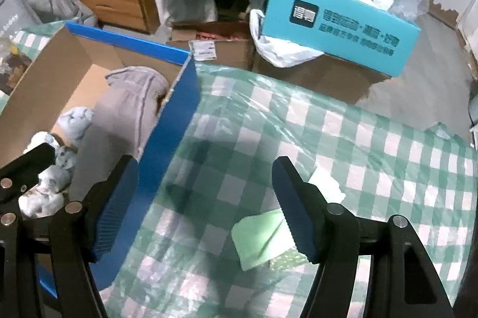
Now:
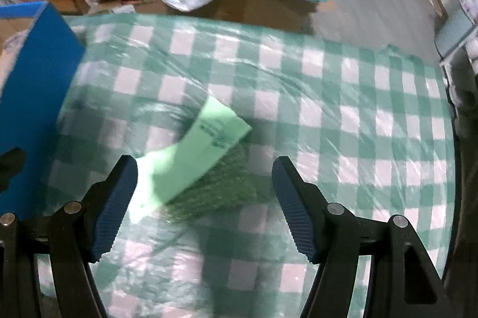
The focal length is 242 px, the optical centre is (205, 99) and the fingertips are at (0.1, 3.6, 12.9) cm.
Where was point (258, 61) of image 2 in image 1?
[355, 138]
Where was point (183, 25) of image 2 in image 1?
[299, 95]
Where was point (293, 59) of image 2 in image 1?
[379, 139]
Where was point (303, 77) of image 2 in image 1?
[384, 156]
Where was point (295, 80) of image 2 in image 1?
[378, 158]
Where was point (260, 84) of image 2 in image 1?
[354, 159]
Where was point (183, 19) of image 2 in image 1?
[299, 89]
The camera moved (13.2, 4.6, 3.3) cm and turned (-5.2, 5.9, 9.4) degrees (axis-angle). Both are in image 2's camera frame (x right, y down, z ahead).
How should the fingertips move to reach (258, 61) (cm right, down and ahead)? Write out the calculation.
Match in image 1: (355, 138)
Lens distortion: too large to triangulate
Depth by eye ≈ 31.2 cm
Right of the camera ≈ 7.0 cm
Down from the camera ≈ -5.1 cm
From the fingertips = (right, down, depth) − fingertips = (7.0, -5.1, 31.2) − (0.1, 3.6, 12.9) = (6.9, -8.7, 18.3) cm
Between the fingers? no
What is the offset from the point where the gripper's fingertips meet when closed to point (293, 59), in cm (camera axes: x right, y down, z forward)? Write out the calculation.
Match in image 1: (379, 139)
Lens distortion: too large to triangulate
Depth by eye ≈ 30.8 cm
Right of the camera ≈ 11.8 cm
Down from the camera ≈ -5.5 cm
From the fingertips = (right, down, depth) − fingertips = (11.8, -5.5, 30.8) − (0.1, 3.6, 12.9) = (11.7, -9.1, 17.9) cm
Between the fingers? no
